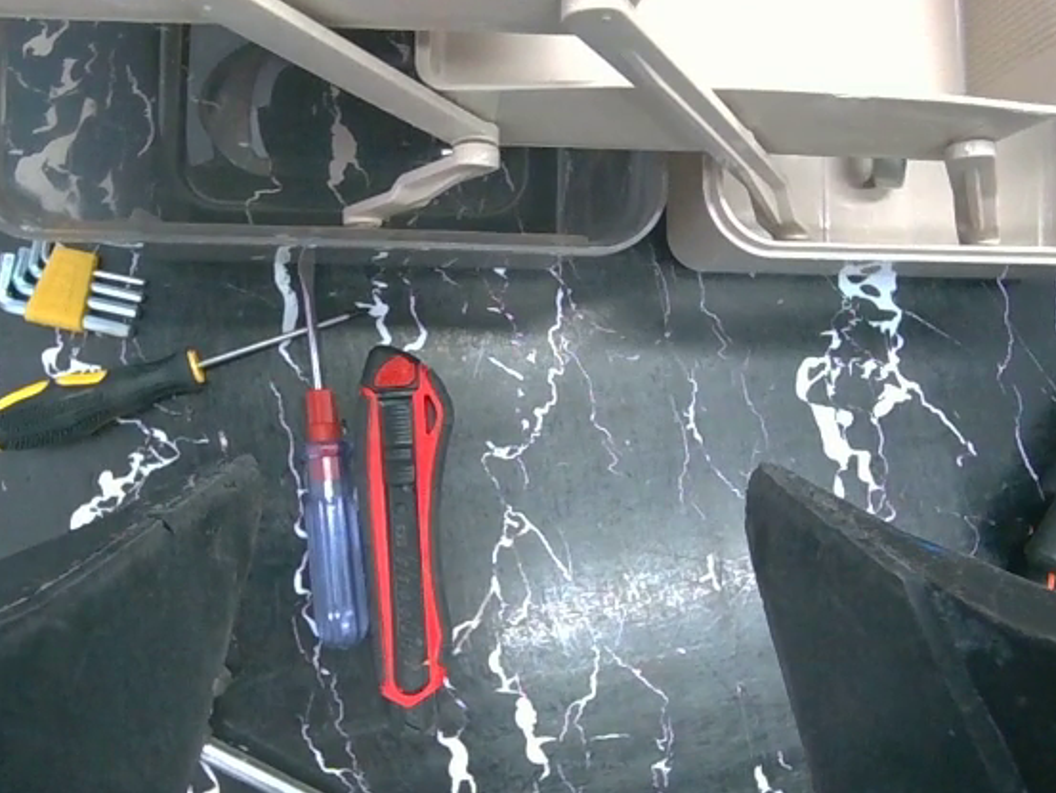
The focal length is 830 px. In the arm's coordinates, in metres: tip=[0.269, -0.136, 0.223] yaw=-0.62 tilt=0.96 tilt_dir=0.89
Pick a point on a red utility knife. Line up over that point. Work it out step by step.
Red utility knife: at (405, 421)
Spot straight below the gripper: (463, 458)
Error right in the picture ≈ -0.025 m
Error up in the picture ≈ 0.016 m
Picture right, in the arm's axes = (cos(yaw), sin(yaw)) = (cos(-0.62), sin(-0.62)) = (0.814, -0.581)
Picture up, in the arm's axes = (-sin(yaw), cos(yaw)) = (0.581, 0.814)
Move = error right · picture right + error up · picture up = -0.025 · (0.814, -0.581) + 0.016 · (0.581, 0.814) = (-0.011, 0.028) m
Goal = tip + move = (0.269, -0.136) + (-0.011, 0.028) = (0.258, -0.108) m
Length of the move = √((-0.011)² + 0.028²) = 0.030 m
Already lined up (within 0.02 m)? 0.030 ≥ 0.02, so no
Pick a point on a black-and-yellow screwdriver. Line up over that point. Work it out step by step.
Black-and-yellow screwdriver: at (58, 409)
Spot straight below the gripper: (463, 458)
Error right in the picture ≈ -0.158 m
Error up in the picture ≈ 0.019 m
Picture right, in the arm's axes = (cos(yaw), sin(yaw)) = (cos(-0.62), sin(-0.62)) = (0.814, -0.581)
Picture up, in the arm's axes = (-sin(yaw), cos(yaw)) = (0.581, 0.814)
Move = error right · picture right + error up · picture up = -0.158 · (0.814, -0.581) + 0.019 · (0.581, 0.814) = (-0.118, 0.107) m
Goal = tip + move = (0.269, -0.136) + (-0.118, 0.107) = (0.151, -0.029) m
Length of the move = √((-0.118)² + 0.107²) = 0.159 m
Already lined up (within 0.02 m)? 0.159 ≥ 0.02, so no
